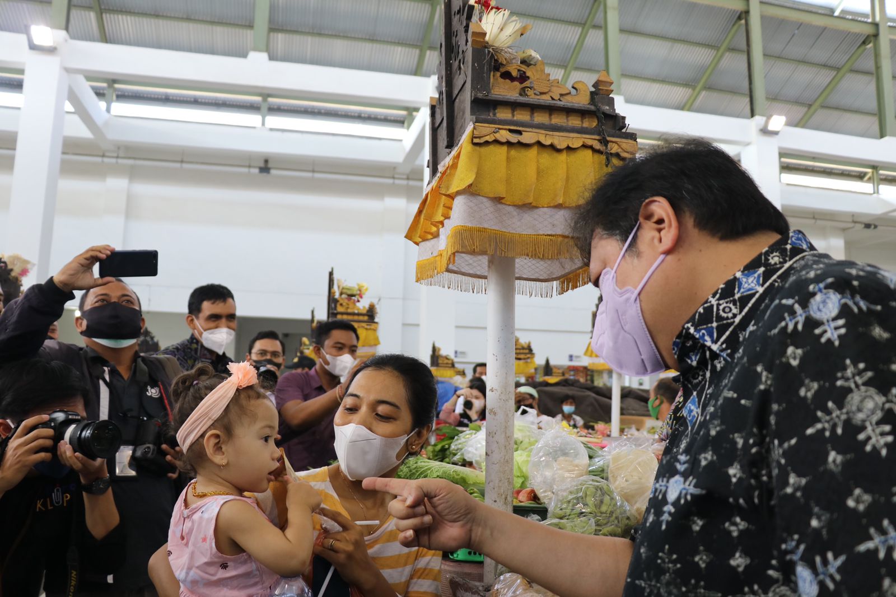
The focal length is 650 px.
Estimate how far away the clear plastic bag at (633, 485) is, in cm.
247.5
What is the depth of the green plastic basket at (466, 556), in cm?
232.6
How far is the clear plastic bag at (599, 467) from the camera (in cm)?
280.1
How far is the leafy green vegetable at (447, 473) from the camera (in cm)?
283.4
